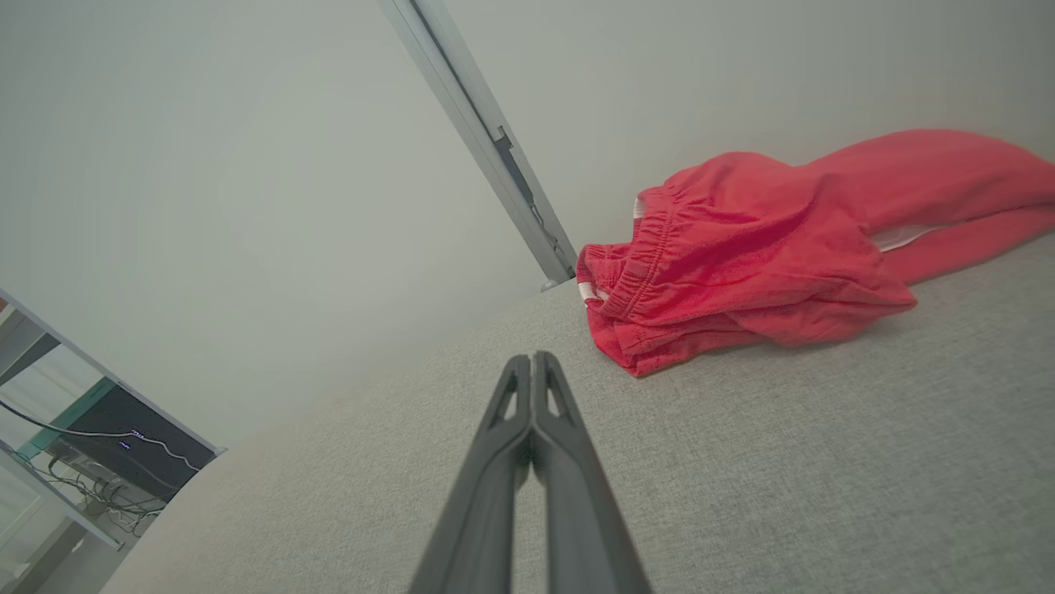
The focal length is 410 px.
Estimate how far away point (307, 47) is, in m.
0.559
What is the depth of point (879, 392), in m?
0.174
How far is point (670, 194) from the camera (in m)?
0.261
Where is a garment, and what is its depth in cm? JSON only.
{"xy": [752, 265], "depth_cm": 21.6}
